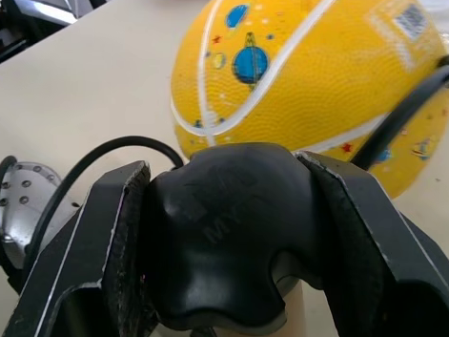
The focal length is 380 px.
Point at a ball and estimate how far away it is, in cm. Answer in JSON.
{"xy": [303, 53], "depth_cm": 18.1}
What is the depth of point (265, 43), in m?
0.189
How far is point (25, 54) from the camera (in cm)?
70.6
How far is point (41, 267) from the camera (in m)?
0.061
